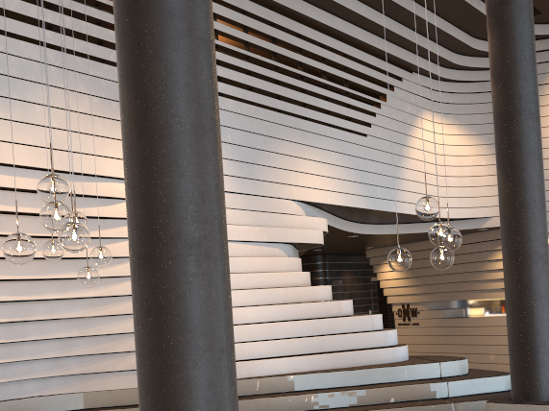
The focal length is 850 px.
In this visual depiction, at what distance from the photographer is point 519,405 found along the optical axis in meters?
6.54

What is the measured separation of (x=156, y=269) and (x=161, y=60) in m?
0.75

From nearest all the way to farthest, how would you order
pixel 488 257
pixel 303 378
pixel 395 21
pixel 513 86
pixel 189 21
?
pixel 189 21
pixel 513 86
pixel 303 378
pixel 395 21
pixel 488 257

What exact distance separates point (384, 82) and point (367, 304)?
7.60 m

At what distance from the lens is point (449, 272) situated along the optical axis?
16853 mm

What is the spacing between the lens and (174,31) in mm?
3169

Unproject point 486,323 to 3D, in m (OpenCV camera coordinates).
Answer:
(4.12, 2.28, 16.20)

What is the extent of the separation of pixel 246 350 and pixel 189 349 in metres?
5.52

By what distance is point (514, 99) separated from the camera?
690cm

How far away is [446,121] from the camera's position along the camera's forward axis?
48.1 ft

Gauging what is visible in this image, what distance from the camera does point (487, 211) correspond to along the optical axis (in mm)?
14650

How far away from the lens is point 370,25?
12104mm

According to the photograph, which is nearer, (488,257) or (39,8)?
(39,8)

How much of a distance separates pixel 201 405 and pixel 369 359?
605cm

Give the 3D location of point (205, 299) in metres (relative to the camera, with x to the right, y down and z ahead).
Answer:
(-0.25, 0.34, 3.08)

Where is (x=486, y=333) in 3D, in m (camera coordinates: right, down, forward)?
(4.13, 2.48, 16.19)

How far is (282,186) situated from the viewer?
10.2 meters

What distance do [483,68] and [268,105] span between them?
234 inches

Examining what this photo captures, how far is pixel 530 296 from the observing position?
6.71 m

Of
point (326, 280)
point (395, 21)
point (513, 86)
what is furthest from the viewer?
point (326, 280)

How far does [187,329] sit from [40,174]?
4553 mm

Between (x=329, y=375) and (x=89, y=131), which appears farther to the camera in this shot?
(x=329, y=375)
